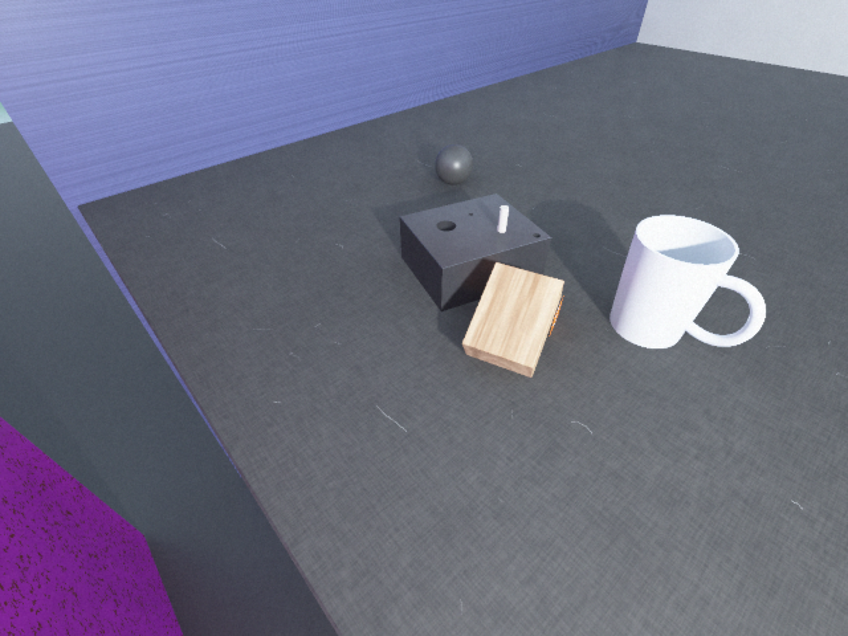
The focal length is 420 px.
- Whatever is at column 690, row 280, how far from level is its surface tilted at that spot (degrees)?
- 87 deg.
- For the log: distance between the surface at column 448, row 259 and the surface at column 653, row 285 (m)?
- 0.181 m.
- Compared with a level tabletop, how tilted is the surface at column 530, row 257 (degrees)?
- 90 deg.
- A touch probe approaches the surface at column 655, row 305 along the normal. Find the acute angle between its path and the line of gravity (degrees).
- 86 deg.
